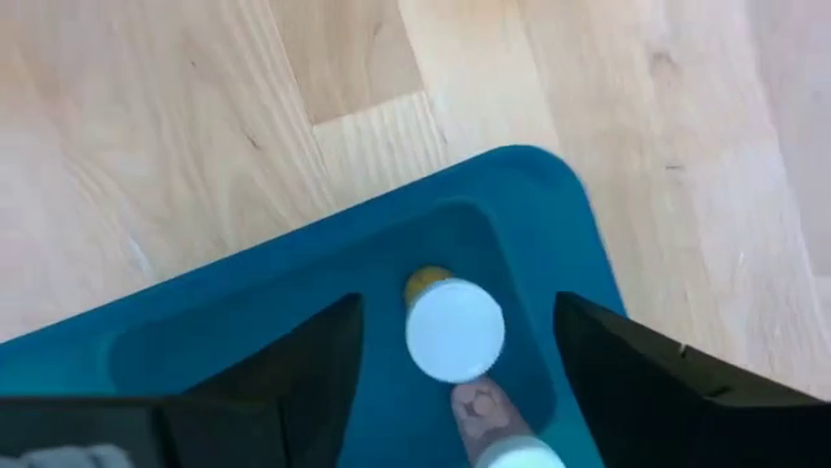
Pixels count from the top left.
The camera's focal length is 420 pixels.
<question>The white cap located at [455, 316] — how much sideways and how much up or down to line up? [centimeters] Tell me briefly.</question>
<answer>Correction is 0.1 centimetres left and 0.2 centimetres down.</answer>
